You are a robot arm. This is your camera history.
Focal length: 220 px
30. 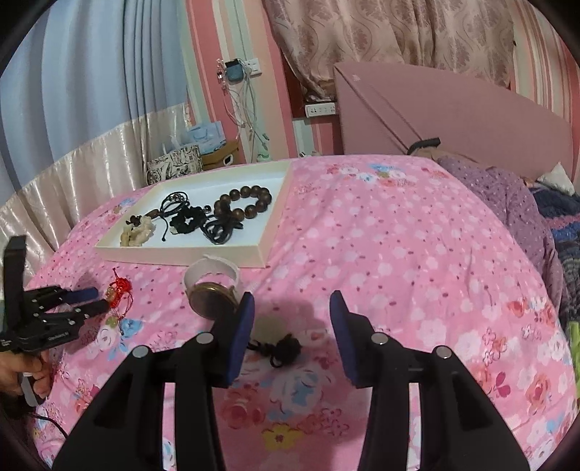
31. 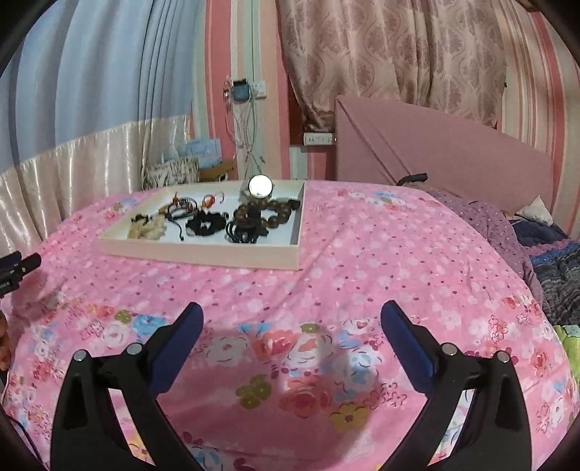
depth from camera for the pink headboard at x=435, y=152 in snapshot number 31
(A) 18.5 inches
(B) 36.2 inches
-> B
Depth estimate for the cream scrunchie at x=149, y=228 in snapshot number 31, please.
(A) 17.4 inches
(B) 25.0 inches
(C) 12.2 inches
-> C
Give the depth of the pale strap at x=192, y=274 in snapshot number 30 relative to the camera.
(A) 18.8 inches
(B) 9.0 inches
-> B
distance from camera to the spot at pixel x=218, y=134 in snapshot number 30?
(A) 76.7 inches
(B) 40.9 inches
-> B
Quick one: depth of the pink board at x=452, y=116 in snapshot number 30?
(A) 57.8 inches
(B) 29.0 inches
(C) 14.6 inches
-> B
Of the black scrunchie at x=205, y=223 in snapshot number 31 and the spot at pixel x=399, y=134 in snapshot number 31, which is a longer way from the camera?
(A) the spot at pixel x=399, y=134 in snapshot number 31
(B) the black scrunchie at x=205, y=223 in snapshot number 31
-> A
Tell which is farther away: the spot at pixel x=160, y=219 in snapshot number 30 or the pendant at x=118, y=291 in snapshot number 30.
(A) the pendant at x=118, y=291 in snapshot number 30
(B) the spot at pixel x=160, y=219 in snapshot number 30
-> B
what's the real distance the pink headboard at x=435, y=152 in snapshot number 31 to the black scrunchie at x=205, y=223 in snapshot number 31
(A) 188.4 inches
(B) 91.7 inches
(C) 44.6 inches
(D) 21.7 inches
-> C
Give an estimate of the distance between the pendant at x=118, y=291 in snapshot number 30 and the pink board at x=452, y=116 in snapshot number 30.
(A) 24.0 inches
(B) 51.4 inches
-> B
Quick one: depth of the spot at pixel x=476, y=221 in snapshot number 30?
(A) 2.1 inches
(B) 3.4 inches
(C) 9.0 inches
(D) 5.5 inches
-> C
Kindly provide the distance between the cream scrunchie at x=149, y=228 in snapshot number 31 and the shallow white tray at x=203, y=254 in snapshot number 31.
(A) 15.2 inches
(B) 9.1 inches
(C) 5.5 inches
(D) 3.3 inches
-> C
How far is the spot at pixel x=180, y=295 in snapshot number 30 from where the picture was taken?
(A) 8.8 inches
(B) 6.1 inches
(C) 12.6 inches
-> A
